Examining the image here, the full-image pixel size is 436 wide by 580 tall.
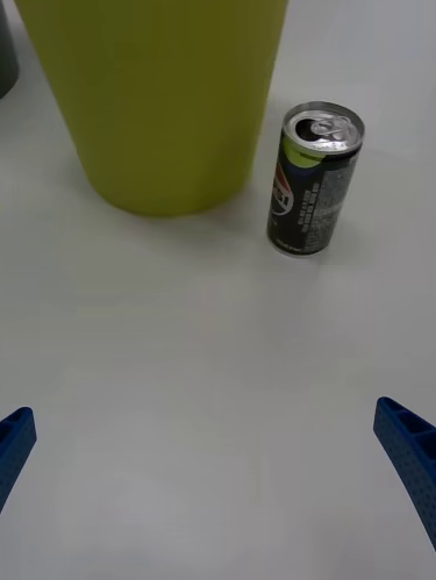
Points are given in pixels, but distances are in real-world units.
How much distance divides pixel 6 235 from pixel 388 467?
1.071 feet

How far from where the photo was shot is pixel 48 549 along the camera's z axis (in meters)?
0.23

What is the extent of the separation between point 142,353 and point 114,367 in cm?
2.1

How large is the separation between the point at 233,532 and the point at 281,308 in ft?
0.49

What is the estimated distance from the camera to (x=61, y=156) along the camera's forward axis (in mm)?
426

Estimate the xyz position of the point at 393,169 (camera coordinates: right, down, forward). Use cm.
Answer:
(15.8, -10.9, 41.6)

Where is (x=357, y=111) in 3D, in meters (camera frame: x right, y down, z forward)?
(0.141, -0.182, 0.466)

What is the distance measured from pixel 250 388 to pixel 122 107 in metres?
0.20

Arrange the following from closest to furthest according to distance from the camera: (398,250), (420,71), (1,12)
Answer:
(398,250), (1,12), (420,71)

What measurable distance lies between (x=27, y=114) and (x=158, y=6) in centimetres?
28.9

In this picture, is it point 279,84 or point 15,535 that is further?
point 279,84

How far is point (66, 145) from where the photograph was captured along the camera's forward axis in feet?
1.43

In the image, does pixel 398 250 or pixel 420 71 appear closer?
pixel 398 250

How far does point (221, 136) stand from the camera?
12.93 inches

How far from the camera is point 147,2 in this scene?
0.23 metres

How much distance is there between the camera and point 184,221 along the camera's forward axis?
379 millimetres

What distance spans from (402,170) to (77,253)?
295 millimetres

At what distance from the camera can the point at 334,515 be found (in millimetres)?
253

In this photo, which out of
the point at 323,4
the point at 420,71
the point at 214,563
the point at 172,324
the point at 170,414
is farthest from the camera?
the point at 323,4

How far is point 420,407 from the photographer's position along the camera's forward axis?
289mm

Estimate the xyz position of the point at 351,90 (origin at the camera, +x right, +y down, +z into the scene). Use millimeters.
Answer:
(142, -213, 487)

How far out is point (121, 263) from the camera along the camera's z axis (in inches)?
13.89

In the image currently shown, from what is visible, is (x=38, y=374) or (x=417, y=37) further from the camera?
(x=417, y=37)
